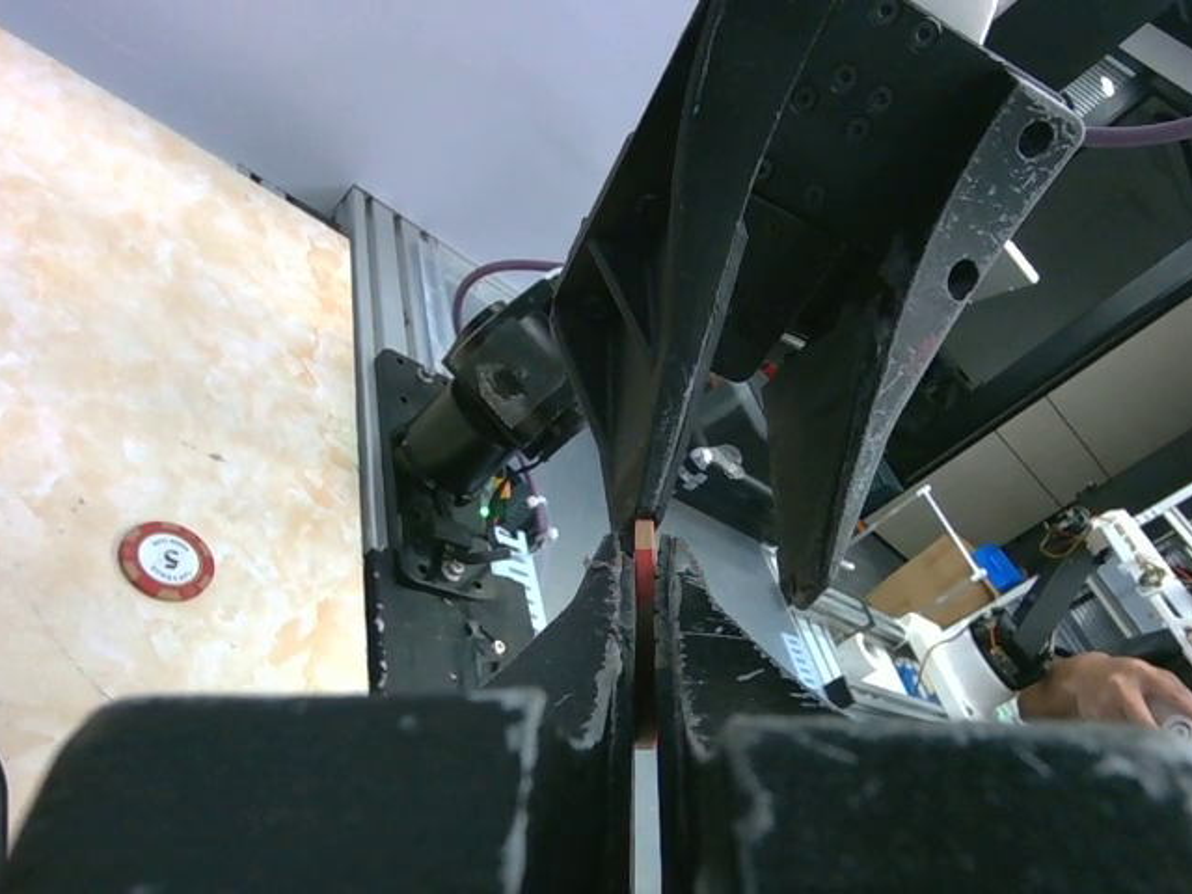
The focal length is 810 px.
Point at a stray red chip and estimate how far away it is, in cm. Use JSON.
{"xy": [166, 557], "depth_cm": 35.5}
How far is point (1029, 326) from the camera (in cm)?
459.5
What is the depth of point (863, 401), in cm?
17.4
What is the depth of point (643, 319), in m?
0.178
